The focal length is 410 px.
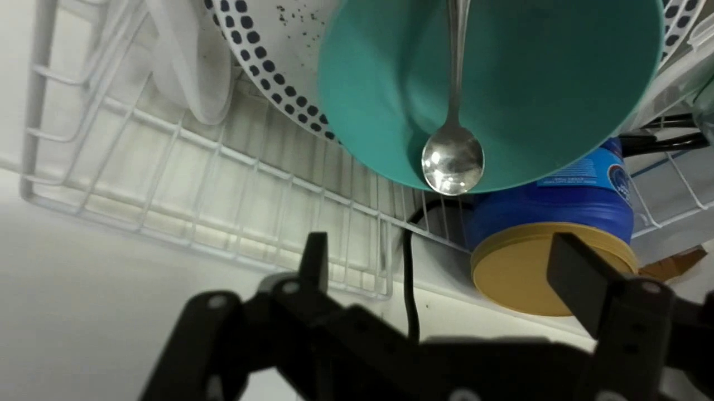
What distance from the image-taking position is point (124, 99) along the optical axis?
12.65 inches

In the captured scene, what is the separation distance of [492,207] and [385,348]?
1.184 ft

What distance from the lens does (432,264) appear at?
47.0cm

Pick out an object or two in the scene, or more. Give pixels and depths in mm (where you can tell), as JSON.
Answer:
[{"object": "black cord", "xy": [410, 283]}, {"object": "spoon", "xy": [456, 97], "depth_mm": 264}]

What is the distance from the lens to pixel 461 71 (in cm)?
25.6

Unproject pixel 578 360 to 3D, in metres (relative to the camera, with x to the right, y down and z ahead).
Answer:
(0.047, 0.034, 0.089)

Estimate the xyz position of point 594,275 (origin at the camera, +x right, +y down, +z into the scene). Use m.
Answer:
(0.073, 0.023, 0.128)

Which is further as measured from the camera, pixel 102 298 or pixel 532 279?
pixel 532 279

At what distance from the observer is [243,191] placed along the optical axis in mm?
361

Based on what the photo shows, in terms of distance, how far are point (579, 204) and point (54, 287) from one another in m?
0.413

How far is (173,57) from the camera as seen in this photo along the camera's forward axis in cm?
25.6

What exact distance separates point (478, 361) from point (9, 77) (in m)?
0.359

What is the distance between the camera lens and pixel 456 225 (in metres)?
0.498

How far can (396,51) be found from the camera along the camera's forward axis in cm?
26.2

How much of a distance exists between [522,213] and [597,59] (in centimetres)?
19.2

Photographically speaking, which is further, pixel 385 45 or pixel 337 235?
pixel 337 235

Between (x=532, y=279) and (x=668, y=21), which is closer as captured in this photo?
(x=668, y=21)

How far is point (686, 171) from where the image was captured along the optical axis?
474mm
